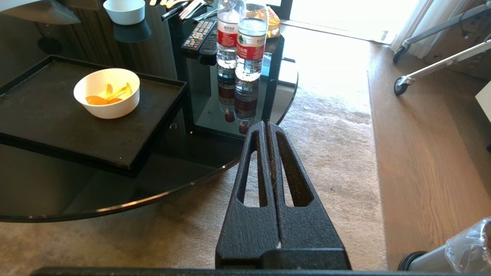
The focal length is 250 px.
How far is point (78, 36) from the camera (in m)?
0.69
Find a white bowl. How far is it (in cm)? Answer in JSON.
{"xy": [91, 85], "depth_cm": 51.1}
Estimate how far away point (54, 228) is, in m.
0.76
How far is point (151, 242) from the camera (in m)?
0.75
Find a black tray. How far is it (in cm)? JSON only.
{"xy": [48, 125], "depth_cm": 46.1}
